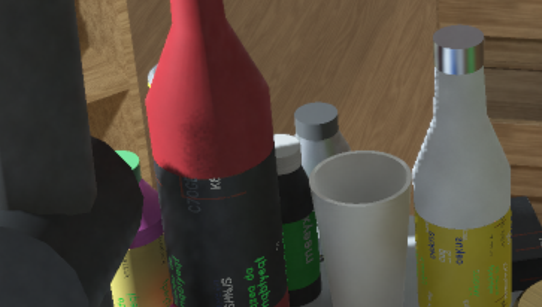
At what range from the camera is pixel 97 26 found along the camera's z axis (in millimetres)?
2275

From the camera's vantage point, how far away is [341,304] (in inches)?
44.95

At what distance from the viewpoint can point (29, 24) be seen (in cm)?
90.2

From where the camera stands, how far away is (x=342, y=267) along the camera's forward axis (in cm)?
111.8

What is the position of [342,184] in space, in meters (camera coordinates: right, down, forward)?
(0.048, 0.020, 1.142)

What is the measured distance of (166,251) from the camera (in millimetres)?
1108

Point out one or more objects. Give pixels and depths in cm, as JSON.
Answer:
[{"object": "cup", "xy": [363, 234], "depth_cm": 109.5}, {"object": "bottle", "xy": [462, 218], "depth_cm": 103.3}]

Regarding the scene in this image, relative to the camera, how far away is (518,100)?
272.6cm

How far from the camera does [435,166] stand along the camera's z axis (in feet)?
3.372

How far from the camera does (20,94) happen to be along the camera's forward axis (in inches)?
36.23
